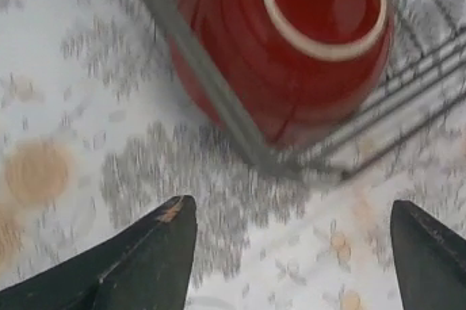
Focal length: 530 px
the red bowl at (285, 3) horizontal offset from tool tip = Left: 0.4 cm.
